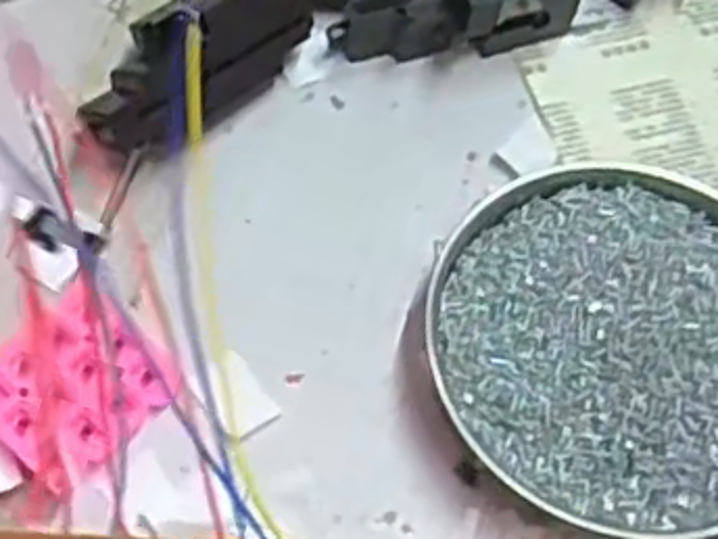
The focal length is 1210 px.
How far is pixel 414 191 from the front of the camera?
46.0 cm

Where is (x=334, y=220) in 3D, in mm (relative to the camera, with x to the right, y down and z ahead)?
(-9, -18, 452)

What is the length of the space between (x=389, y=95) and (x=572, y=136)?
2.90 inches

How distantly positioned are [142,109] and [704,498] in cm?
23.1

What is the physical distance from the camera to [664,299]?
422 millimetres

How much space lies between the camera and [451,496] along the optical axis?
0.404 metres

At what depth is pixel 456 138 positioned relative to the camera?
1.555 ft

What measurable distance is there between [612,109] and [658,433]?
0.141 m

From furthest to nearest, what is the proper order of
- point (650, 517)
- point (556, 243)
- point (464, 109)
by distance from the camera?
point (464, 109), point (556, 243), point (650, 517)

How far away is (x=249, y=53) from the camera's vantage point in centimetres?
45.5

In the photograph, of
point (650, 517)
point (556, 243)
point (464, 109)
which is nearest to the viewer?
point (650, 517)

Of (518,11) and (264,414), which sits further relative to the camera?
(518,11)

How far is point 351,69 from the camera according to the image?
1.589 feet

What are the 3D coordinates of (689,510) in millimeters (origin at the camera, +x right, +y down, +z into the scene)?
(106, 77, 389)

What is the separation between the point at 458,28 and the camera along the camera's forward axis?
1.543 ft

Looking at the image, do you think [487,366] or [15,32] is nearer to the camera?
[487,366]

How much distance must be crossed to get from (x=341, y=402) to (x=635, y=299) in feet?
0.355

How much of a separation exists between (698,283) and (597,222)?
4.1 cm

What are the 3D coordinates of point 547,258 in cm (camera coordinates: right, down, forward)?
(6.7, -0.4, 43.2)

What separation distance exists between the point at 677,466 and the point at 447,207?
12.7cm

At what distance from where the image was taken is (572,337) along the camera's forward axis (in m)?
0.423

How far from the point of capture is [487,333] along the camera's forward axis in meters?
0.421
